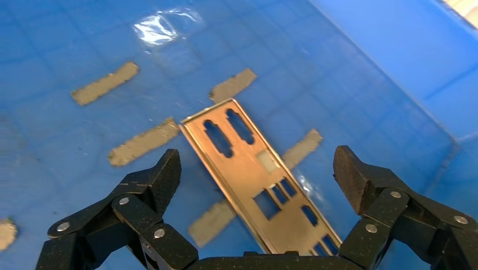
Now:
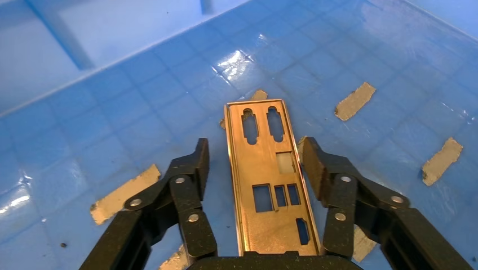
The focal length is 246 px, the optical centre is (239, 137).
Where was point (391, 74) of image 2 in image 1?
[275, 63]
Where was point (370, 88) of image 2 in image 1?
[252, 74]
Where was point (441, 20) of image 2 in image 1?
[330, 20]
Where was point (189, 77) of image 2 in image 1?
[43, 37]
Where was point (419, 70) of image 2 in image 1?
[301, 63]
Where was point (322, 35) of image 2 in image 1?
[215, 14]
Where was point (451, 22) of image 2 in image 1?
[337, 23]
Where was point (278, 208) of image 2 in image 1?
moved
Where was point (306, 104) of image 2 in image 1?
[180, 84]
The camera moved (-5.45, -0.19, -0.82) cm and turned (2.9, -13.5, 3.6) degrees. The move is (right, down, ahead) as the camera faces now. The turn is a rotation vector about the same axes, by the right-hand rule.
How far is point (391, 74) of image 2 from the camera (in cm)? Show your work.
In image 1: (275, 63)
Lens distortion: small
With the camera's turn undone = (275, 63) rotated by (-2.9, 13.5, -3.6) degrees = (332, 68)
Parallax in x = 332 − 391 = -59 px
Pixels from centre = 332 − 239 = 93 px
Depth = (focal length × move right − pixels from centre × move ahead) / parallax = (246 × (-5.45) − 93 × (-0.82)) / (-59) = (-1340.7 − (-76.26)) / (-59) = -1264.44 / (-59) = 21.4 cm
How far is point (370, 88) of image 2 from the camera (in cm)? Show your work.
In image 1: (252, 74)
Lens distortion: small
With the camera's turn undone = (252, 74) rotated by (-2.9, 13.5, -3.6) degrees = (308, 82)
Parallax in x = 308 − 370 = -62 px
Pixels from centre = 308 − 239 = 69 px
Depth = (focal length × move right − pixels from centre × move ahead) / parallax = (246 × (-5.45) − 69 × (-0.82)) / (-62) = (-1340.7 − (-56.58)) / (-62) = -1284.12 / (-62) = 20.7 cm
